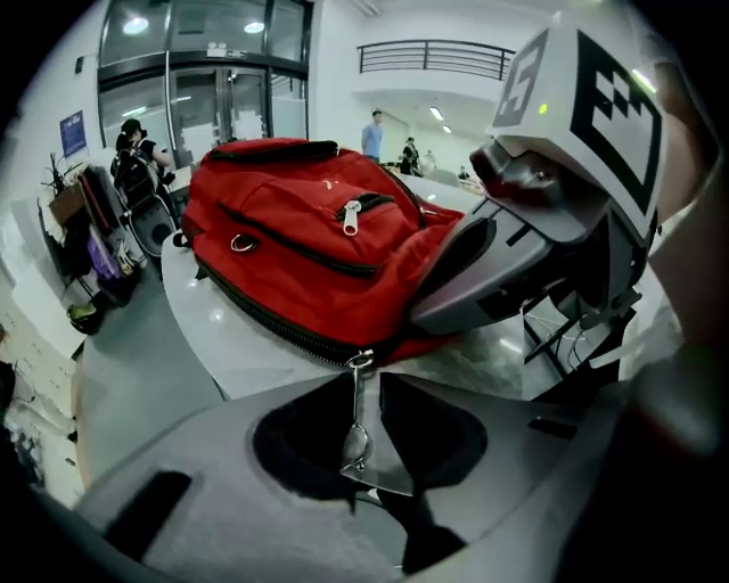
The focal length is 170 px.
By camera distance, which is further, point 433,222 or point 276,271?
point 433,222

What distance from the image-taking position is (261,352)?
0.114 meters

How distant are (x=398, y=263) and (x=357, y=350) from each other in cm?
8.1

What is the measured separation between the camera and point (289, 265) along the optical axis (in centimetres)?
15.5

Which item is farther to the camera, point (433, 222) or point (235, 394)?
point (433, 222)

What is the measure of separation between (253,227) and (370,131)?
151.73 inches

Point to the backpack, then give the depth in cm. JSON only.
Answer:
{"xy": [306, 239], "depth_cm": 14.7}

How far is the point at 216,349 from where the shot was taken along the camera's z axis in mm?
110

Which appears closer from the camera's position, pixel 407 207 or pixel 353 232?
pixel 353 232

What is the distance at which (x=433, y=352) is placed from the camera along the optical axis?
0.135 meters

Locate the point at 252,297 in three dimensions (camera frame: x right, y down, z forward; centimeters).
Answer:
(-8.9, 0.5, 12.2)

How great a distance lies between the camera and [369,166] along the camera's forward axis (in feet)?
0.814

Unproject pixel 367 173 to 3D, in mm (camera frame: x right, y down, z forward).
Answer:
(4, -191, 247)

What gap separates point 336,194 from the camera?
16.8 cm

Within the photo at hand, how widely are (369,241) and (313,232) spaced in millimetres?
53

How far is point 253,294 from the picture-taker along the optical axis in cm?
12.5

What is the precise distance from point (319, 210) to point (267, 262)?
0.238ft

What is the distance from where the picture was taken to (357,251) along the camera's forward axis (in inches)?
6.00
